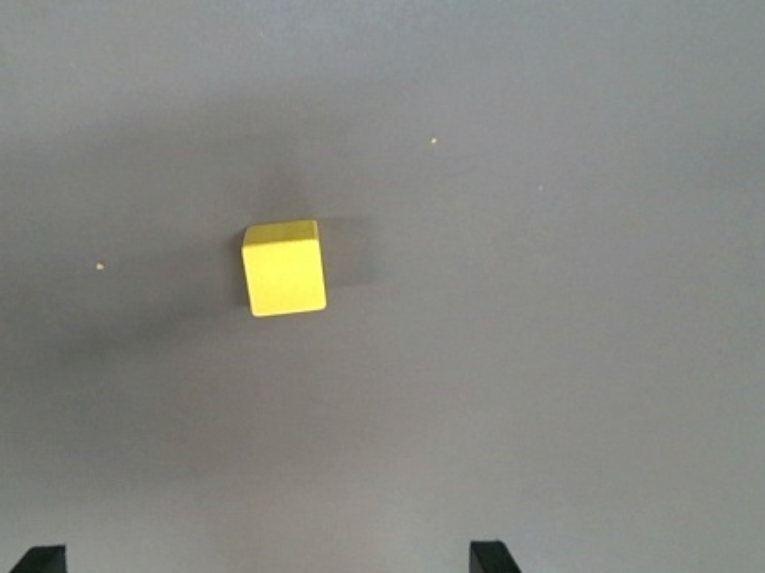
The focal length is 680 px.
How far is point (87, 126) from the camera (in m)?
0.448
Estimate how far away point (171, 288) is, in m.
0.494
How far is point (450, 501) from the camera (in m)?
0.571
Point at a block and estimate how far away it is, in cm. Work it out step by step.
Location: (282, 268)
Endpoints: (277, 223), (287, 314)
Span in pixels = sqrt((287 - 277)**2 + (314 - 223)**2) = 92 px
Physical span ~ 6.2 cm
Depth = focal length * physical span / span in pixels = 680 * 6.2 / 92 = 45.8 cm
